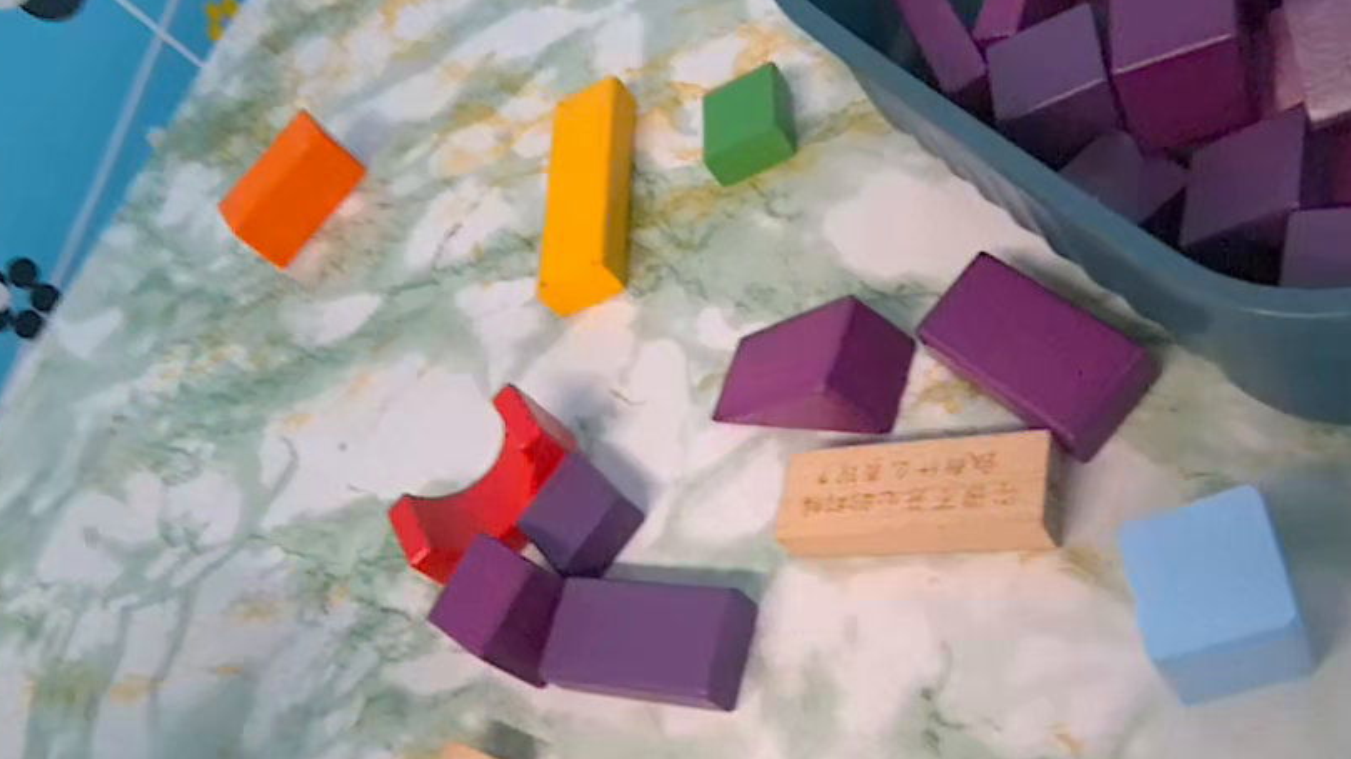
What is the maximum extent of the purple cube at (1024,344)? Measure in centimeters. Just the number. 5.8
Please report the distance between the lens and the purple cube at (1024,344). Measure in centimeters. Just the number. 28.6
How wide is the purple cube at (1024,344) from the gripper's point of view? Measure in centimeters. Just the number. 2.9
